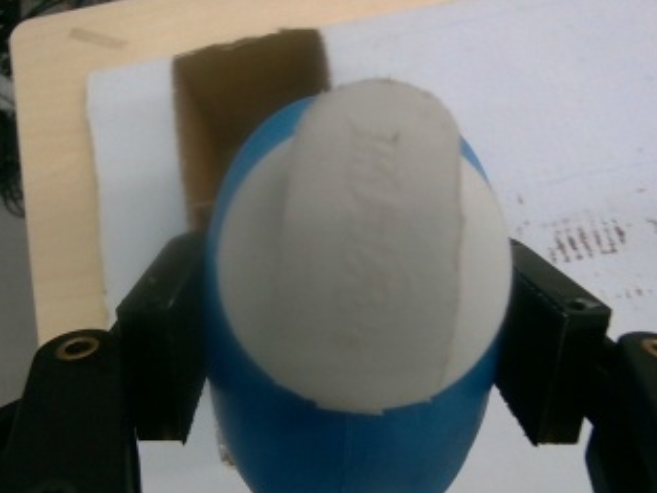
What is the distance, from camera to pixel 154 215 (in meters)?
0.44

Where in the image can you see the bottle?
(355, 254)

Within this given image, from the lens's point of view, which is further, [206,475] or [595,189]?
[595,189]

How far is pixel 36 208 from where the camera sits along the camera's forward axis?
449 mm

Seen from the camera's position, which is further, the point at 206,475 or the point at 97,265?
the point at 97,265

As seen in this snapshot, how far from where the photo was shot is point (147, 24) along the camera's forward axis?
1.553ft

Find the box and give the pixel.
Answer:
(244, 97)

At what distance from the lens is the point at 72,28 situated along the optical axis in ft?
1.56

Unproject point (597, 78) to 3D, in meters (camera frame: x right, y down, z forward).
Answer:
(0.261, -0.164, 0.461)

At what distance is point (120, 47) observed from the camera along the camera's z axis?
1.543 feet

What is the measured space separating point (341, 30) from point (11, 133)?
106.1cm

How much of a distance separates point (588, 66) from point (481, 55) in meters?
0.10

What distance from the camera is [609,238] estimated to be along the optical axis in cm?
43.7

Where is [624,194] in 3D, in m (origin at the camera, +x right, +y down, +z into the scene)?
(0.275, -0.049, 0.444)

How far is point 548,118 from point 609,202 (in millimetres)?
97

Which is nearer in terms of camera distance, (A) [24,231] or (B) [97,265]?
(B) [97,265]

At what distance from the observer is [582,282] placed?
1.413 feet

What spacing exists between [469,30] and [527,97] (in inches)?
3.53

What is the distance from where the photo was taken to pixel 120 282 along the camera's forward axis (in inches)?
16.84
